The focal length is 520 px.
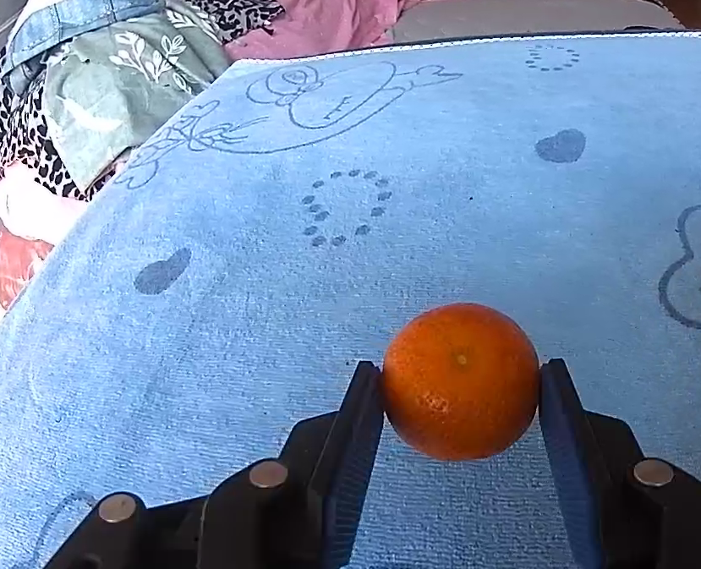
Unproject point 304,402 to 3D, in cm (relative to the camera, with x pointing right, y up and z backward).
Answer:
(-1.8, -4.3, -18.9)

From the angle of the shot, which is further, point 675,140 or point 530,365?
point 675,140

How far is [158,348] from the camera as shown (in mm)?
226

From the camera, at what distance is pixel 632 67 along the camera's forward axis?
34.7 cm

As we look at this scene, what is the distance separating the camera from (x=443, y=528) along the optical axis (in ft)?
0.471

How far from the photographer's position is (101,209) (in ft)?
1.106

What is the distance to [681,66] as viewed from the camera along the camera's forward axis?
0.335 meters

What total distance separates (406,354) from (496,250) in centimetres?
12.4

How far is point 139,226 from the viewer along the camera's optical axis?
1.013 feet

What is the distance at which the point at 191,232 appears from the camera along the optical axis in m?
0.289

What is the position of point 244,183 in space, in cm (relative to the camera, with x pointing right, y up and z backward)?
(-6.7, 6.1, -31.6)

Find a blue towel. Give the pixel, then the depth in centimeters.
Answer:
(467, 158), 28.6 centimeters

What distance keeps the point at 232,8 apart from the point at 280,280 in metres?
1.076

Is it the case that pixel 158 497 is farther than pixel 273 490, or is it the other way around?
pixel 158 497

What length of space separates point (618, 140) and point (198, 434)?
270 mm

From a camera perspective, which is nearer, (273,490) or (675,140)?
(273,490)

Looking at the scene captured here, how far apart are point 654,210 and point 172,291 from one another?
244mm

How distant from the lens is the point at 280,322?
223 mm
